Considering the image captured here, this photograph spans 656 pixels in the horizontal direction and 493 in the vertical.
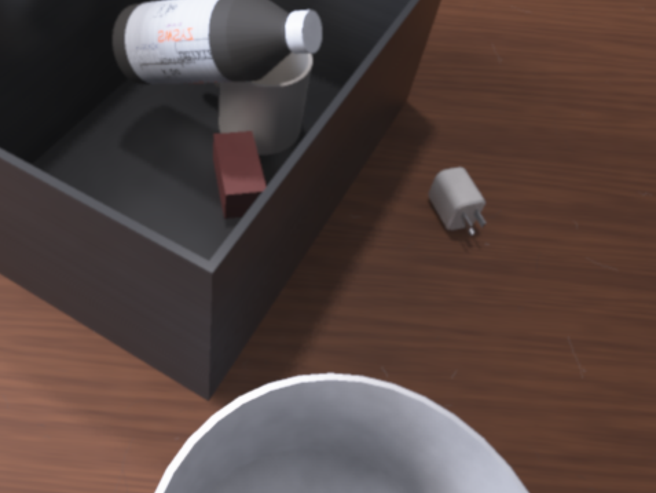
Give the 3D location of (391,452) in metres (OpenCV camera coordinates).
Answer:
(0.038, 0.129, 0.415)

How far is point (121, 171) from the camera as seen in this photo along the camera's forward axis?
1.820 ft

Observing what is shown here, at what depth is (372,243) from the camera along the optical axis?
0.558 meters

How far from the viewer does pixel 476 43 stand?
0.747 metres

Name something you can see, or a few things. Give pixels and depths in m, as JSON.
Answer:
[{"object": "bottle", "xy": [211, 39], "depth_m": 0.460}, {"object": "plug", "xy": [457, 200], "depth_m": 0.553}, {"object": "block", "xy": [237, 172], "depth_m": 0.532}]

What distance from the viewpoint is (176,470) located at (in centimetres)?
31.5

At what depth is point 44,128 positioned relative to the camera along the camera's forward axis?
537 mm

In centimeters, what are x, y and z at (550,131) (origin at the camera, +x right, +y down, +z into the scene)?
(22.3, -11.8, 67.6)

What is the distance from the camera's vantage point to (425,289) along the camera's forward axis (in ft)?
1.767

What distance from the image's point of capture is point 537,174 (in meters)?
0.637

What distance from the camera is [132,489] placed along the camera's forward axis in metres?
0.409
